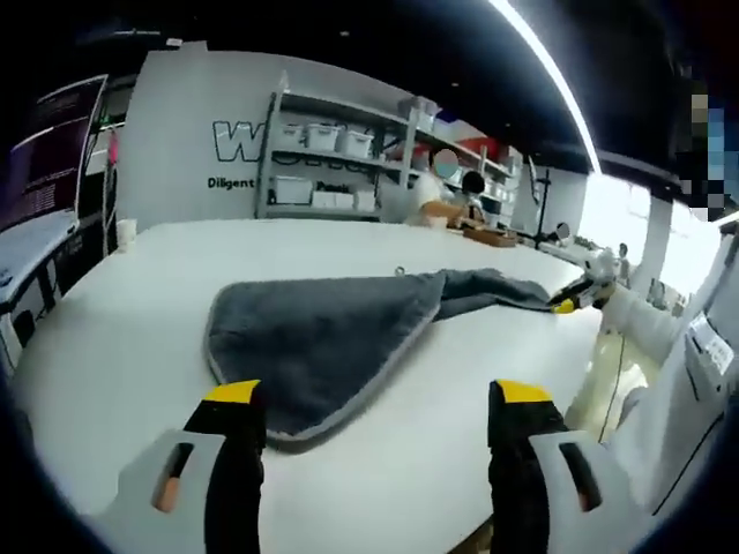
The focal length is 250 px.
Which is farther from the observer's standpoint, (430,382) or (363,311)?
(363,311)

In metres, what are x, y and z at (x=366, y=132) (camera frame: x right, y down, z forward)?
(-0.100, -1.899, 2.822)

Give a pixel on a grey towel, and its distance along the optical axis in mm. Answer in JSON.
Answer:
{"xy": [329, 335], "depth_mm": 267}

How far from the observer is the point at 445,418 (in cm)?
18.2

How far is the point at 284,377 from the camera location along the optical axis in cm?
19.4

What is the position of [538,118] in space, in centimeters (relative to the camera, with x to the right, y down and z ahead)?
(281.7, -271.3, 281.0)

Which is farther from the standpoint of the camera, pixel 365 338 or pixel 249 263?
pixel 249 263

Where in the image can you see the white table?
(127,300)

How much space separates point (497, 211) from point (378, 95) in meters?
3.352

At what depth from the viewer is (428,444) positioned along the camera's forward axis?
0.154 meters

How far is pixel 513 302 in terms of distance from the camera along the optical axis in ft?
1.495

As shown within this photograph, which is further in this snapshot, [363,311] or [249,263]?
[249,263]

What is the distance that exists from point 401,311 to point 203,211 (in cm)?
267.8

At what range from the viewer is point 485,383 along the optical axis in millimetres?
229

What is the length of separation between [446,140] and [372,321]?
3.203 metres

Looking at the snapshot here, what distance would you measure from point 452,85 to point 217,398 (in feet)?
12.784

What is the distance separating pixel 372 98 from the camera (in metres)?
2.638

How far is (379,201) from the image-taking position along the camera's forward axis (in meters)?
3.020

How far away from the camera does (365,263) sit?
0.582 m
